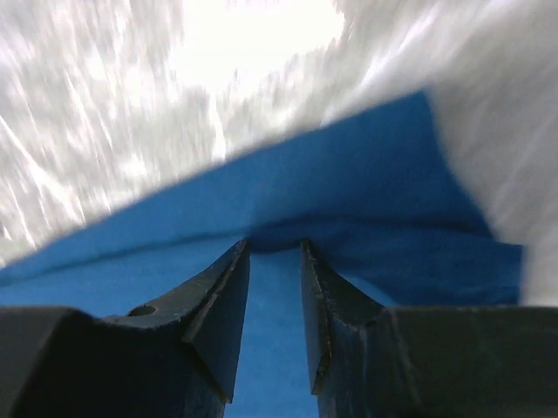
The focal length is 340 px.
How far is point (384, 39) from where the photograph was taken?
102mm

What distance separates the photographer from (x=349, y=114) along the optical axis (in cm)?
11.8

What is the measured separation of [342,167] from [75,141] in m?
0.138

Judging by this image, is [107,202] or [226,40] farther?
[107,202]

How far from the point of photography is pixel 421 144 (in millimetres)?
114

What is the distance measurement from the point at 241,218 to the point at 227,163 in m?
0.028

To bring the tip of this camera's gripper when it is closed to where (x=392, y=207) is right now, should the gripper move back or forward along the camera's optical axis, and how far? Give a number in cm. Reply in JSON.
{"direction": "back", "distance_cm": 1.8}

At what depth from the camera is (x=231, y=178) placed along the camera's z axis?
15.0cm

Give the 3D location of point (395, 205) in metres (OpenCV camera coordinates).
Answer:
(0.041, -0.001, 0.130)

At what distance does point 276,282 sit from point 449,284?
3.11 inches

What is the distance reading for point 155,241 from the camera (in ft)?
0.623

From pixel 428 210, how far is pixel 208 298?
8.5 cm

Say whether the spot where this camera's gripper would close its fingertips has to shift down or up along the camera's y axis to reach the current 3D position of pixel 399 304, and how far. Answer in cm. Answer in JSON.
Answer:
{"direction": "down", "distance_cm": 2.5}

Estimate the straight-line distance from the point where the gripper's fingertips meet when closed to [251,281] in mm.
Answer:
37

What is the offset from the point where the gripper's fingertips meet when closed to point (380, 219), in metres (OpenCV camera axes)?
(0.043, -0.013, -0.014)

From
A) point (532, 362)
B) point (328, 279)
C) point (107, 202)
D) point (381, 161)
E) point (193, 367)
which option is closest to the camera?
point (532, 362)

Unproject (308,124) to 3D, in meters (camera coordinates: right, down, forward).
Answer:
(0.008, -0.030, 0.125)

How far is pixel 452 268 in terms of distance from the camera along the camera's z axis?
0.135m

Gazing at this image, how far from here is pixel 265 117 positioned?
5.08 inches

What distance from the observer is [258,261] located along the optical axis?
168 millimetres

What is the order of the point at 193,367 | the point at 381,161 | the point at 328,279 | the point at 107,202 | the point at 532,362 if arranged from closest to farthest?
the point at 532,362, the point at 193,367, the point at 328,279, the point at 381,161, the point at 107,202

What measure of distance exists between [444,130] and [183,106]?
9.9 cm

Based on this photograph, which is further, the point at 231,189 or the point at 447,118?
the point at 231,189

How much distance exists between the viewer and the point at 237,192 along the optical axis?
0.503ft

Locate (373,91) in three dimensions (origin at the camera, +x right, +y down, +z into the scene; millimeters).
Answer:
(28, -38, 111)

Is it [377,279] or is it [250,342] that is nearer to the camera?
[377,279]

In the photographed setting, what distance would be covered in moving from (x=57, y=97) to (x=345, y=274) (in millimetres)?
160
